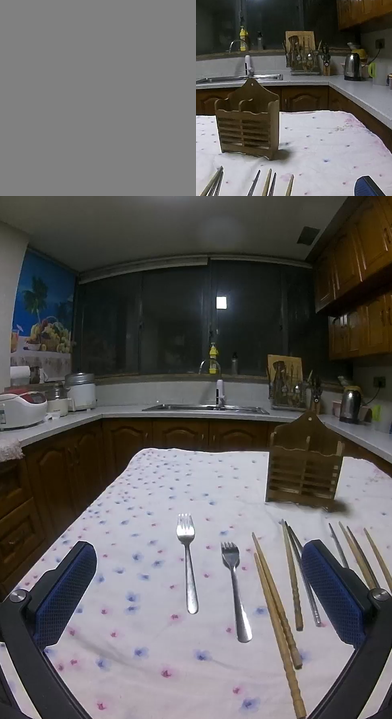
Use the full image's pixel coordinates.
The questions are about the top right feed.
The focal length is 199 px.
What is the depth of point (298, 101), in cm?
151.0
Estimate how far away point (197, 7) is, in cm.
198.0
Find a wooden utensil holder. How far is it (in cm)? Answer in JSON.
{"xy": [249, 123], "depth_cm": 46.8}
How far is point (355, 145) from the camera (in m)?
0.512
